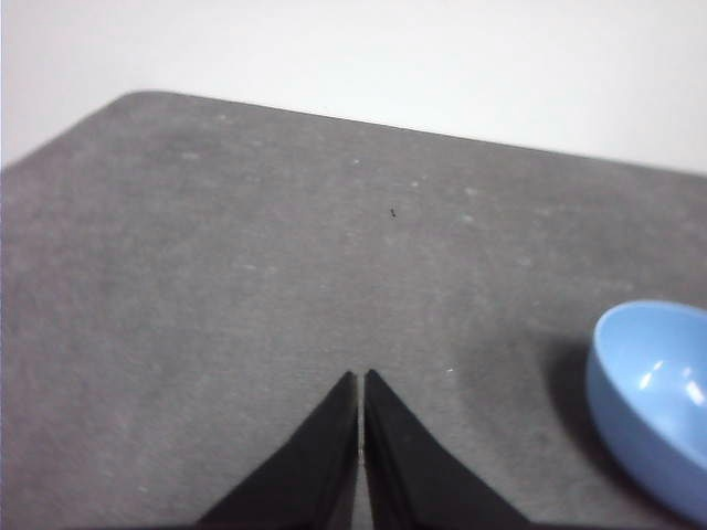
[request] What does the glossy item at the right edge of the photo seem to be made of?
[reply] It seems to be made of smooth, shiny plastic, though it could be glazed ceramic.
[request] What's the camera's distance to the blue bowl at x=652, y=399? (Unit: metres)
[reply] 0.30 m
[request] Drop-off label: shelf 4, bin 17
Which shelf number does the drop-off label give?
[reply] The label gives shelf 4.
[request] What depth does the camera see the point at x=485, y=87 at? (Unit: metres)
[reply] 0.67 m
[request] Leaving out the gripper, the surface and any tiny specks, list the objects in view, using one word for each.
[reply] Bowl
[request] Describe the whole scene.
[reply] A light blue bowl sits at the right edge of a mostly empty dark grey surface, partly cut off by the frame. Two dark gripper fingers reach in from the bottom, and the background beyond the surface is plain white.
